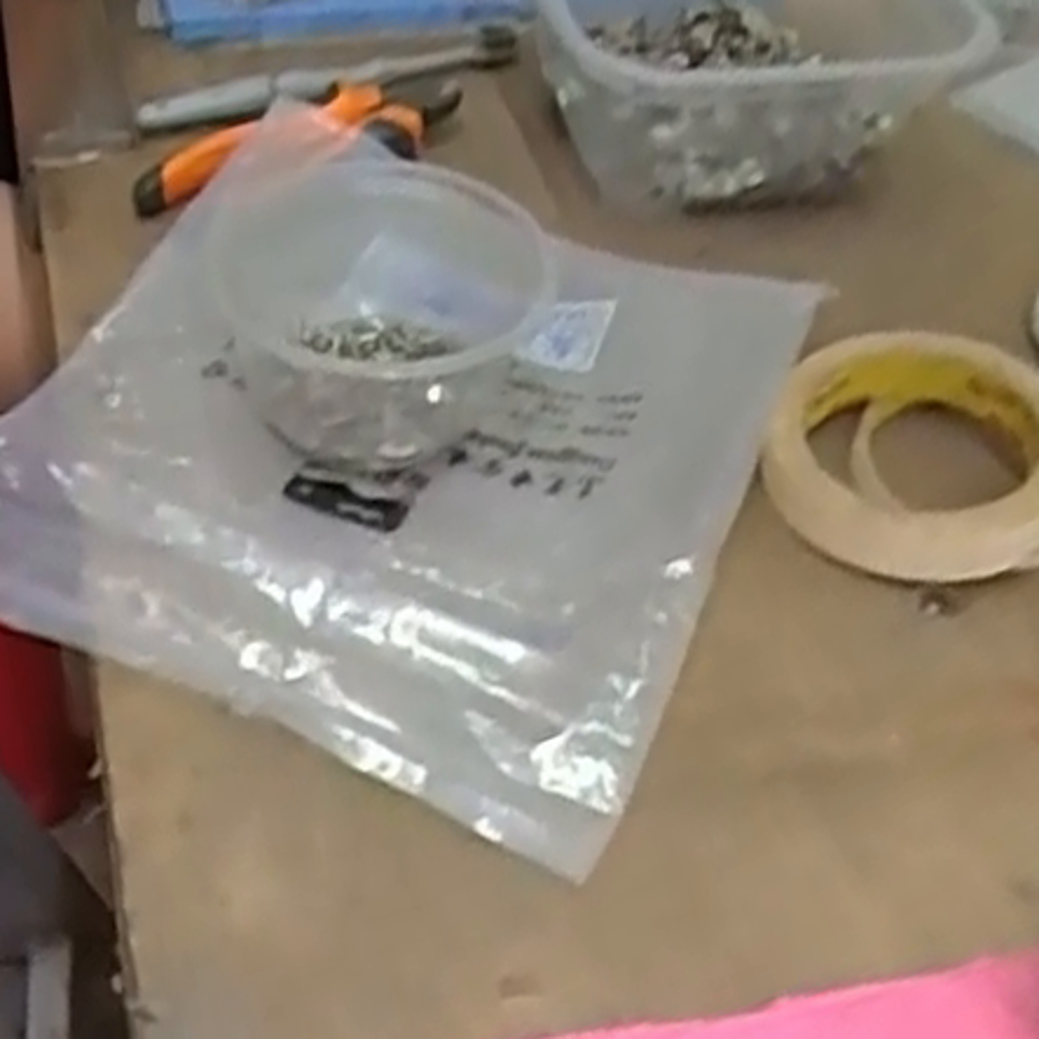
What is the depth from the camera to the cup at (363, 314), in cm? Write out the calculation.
Edges: (216, 294), (556, 294)
Physical span across the line of sight ≈ 11.9 cm
Apparent span = 556 - 216 = 340 px
Focal length ≈ 1600 px
Depth = focal length * physical span / apparent span = 1600 * 11.9 / 340 = 56.0 cm
